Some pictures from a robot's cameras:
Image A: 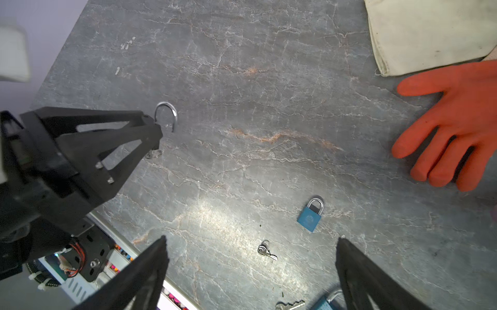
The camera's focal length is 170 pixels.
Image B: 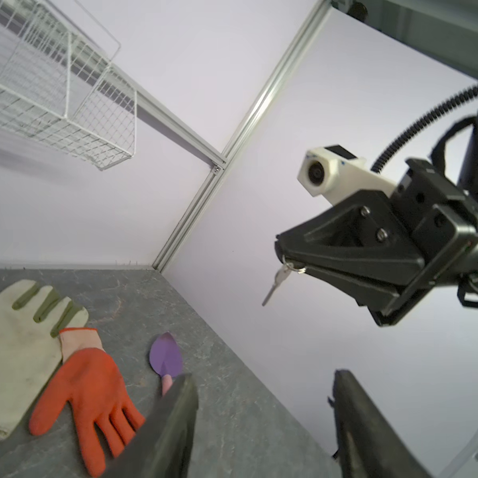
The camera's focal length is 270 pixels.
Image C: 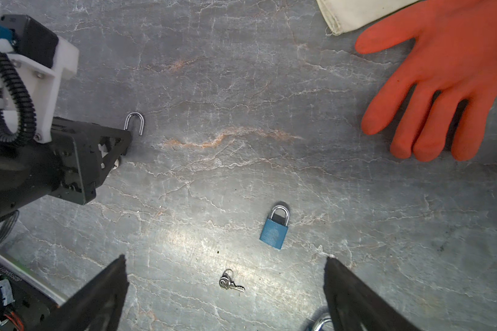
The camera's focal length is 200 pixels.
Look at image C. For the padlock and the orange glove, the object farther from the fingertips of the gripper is the orange glove.
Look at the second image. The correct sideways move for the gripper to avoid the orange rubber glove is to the right.
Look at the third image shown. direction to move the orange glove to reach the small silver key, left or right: left
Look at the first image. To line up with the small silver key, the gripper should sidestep right.
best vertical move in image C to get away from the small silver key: up
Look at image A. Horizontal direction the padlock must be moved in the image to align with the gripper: left.
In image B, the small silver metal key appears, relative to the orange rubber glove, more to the right.
